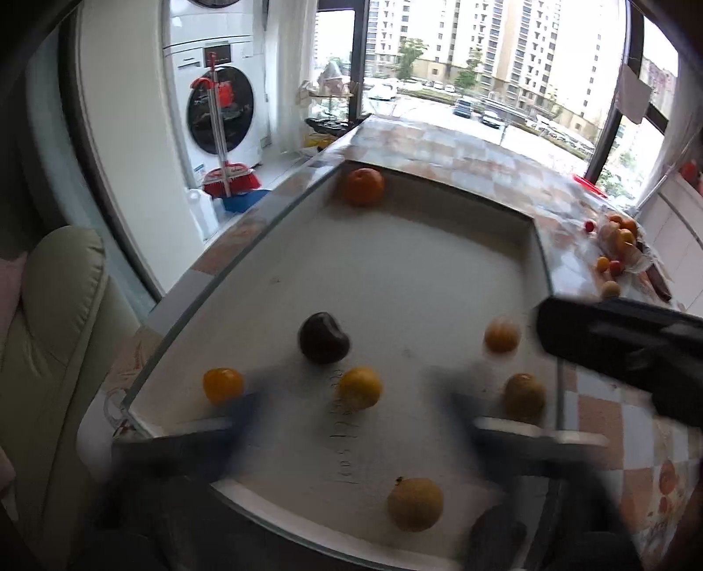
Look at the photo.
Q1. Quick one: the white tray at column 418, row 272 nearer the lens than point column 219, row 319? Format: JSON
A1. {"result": false}

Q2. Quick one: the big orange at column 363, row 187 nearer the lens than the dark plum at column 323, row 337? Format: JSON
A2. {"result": false}

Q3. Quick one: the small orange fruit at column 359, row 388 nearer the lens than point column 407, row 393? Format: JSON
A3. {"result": true}

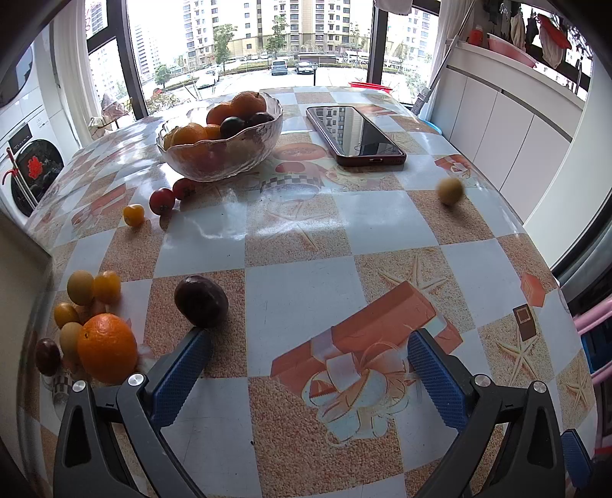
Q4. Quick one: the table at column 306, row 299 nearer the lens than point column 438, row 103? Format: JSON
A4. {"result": true}

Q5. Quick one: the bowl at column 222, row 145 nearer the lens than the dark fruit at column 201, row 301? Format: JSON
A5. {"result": false}

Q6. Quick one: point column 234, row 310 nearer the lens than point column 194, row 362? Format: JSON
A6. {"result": false}

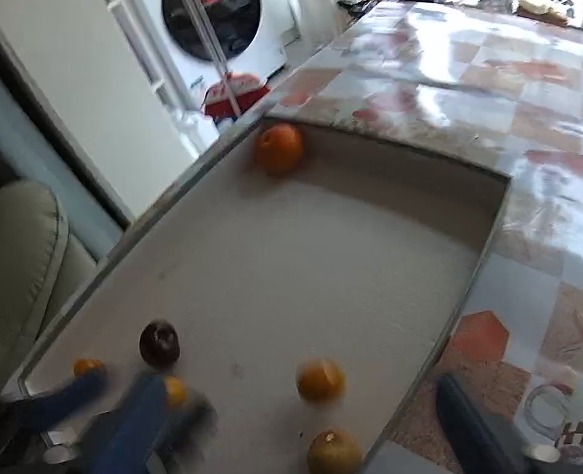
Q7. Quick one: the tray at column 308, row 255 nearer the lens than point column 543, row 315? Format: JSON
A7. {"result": false}

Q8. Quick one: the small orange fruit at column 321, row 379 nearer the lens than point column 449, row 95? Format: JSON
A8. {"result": true}

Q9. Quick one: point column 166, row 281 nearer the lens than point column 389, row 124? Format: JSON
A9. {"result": true}

